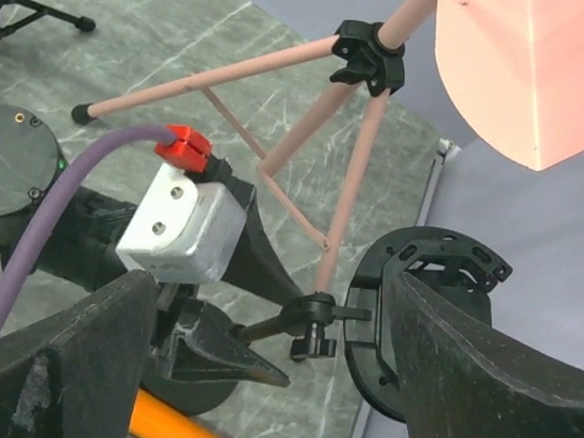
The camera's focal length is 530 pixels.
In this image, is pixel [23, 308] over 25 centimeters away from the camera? Yes.
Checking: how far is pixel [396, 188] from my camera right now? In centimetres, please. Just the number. 70.7
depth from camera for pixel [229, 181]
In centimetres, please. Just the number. 25.0
